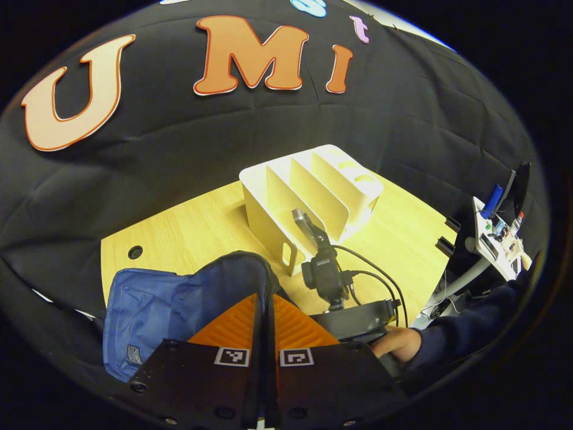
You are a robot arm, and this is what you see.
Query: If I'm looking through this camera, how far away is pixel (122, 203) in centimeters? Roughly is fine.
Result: 39
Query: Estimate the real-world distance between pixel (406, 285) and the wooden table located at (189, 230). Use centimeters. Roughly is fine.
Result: 67
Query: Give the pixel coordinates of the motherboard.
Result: not in frame
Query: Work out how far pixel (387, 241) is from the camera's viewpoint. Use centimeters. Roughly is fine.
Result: 55
